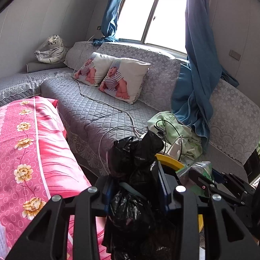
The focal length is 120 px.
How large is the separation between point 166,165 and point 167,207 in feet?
1.008

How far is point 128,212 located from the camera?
0.231ft

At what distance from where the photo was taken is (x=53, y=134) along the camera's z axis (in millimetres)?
328

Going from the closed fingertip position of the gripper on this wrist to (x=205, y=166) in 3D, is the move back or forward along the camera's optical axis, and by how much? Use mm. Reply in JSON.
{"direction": "forward", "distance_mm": 50}

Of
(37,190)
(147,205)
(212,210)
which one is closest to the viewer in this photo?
(212,210)

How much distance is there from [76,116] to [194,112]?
2.333ft

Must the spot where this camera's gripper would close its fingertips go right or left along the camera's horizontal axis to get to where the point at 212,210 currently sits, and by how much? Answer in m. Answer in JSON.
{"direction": "right", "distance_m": 0.043}

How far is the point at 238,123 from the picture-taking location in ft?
2.055

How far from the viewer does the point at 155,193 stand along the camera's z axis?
90 millimetres

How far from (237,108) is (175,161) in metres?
0.753

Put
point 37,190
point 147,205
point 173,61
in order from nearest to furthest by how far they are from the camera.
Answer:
point 147,205, point 37,190, point 173,61

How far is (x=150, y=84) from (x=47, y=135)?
0.887 m

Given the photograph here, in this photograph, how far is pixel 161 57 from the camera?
94.2 cm

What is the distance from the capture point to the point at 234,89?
65.2 cm

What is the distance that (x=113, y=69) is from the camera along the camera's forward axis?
3.213ft

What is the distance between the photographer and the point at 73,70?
153.7 cm

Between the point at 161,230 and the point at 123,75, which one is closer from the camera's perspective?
the point at 161,230

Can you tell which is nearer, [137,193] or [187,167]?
[137,193]

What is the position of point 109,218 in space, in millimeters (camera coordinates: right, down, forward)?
(-15, 61, 68)

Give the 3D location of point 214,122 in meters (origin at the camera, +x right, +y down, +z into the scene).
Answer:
(0.609, -0.060, 0.730)

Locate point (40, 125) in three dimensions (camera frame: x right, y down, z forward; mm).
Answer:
(-280, -18, 308)

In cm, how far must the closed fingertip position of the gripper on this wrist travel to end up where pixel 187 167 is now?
11.7

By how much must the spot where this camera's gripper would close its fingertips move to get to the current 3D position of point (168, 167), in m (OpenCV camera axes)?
(0.110, 0.071, 0.218)

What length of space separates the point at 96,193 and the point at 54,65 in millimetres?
2202

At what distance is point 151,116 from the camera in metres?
0.846

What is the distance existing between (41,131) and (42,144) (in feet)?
0.199

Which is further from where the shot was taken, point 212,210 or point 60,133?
point 60,133
